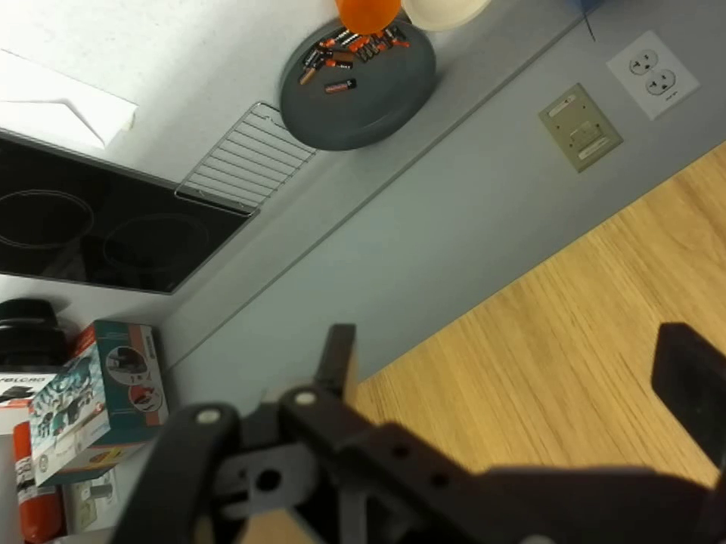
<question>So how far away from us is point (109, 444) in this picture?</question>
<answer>Somewhere near 1130 millimetres.</answer>
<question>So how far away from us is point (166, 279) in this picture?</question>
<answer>Somewhere near 1146 millimetres.</answer>
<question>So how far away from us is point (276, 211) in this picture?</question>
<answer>Somewhere near 1078 millimetres.</answer>
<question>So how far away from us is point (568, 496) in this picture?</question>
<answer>Somewhere near 88 millimetres.</answer>
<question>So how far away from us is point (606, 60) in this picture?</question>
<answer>Somewhere near 742 millimetres.</answer>
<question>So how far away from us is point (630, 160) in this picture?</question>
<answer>Somewhere near 710 millimetres.</answer>
